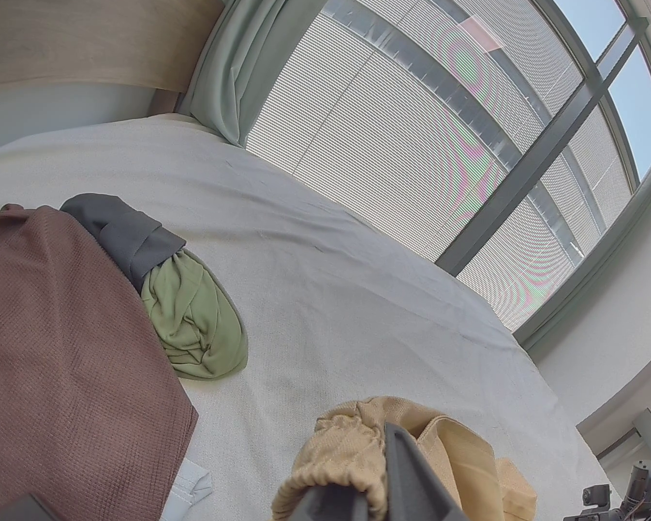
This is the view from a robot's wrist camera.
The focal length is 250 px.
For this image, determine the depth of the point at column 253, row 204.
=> I'd say 57.8cm.
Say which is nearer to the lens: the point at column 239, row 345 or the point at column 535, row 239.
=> I'd say the point at column 239, row 345.
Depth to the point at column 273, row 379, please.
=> 24.9cm from the camera.
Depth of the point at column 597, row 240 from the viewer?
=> That's 126.0cm.
